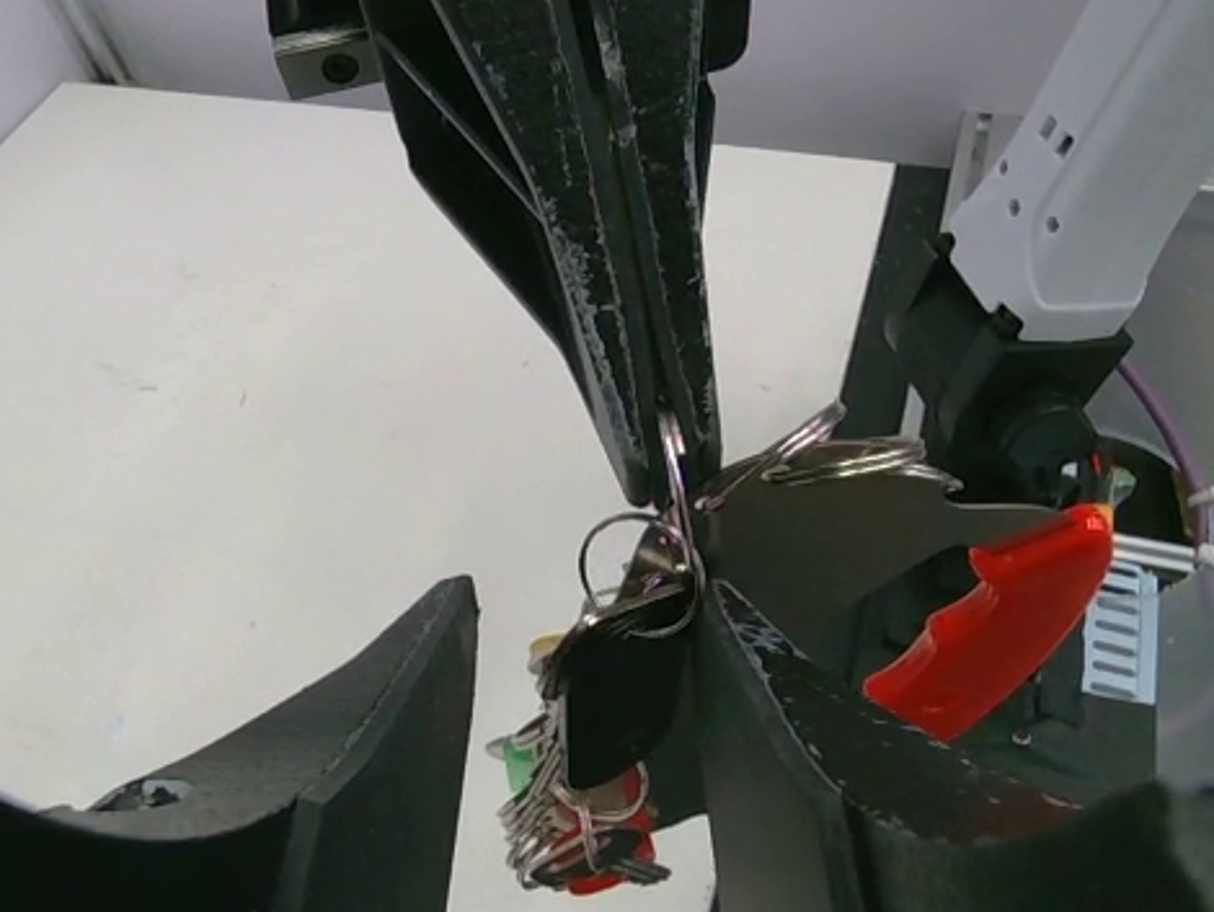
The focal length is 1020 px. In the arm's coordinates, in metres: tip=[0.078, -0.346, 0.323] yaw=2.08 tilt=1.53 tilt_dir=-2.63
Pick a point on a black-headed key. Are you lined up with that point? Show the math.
Black-headed key: at (613, 727)
Where the gripper would land, going straight down: (582, 600)
Offset right in the image ≈ 0.002 m
Offset up in the image ≈ -0.011 m
Image right, in the arm's axes = (cos(yaw), sin(yaw)) = (cos(2.08), sin(2.08)) = (-0.487, 0.873)
Image up, in the arm's axes = (-sin(yaw), cos(yaw)) = (-0.873, -0.487)
Move = offset right × image right + offset up × image up = 0.002 × (-0.487, 0.873) + (-0.011) × (-0.873, -0.487) = (0.009, 0.007) m
Target = tip + move = (0.078, -0.346) + (0.009, 0.007) = (0.087, -0.339) m
Length of the move = √(0.009² + 0.007²) = 0.011 m
Lined up (within 0.02 m)? 0.011 < 0.02, so yes
